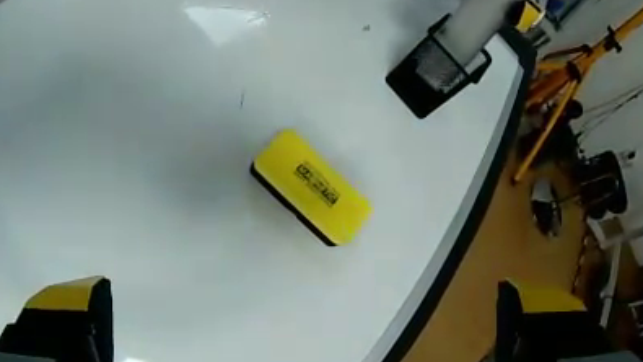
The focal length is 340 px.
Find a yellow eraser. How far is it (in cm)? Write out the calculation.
Position in the image: (290, 170)
Edge pixels: (267, 147), (357, 232)
Span in pixels = √((357 − 267)² + (232 − 147)²) = 124 px
True span ≈ 10.9 cm
Distance = focal length × true span / span in pixels = 340 × 10.9 / 124 = 29.9 cm
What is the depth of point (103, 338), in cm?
6.1
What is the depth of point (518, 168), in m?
1.604
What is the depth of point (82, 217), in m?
0.235
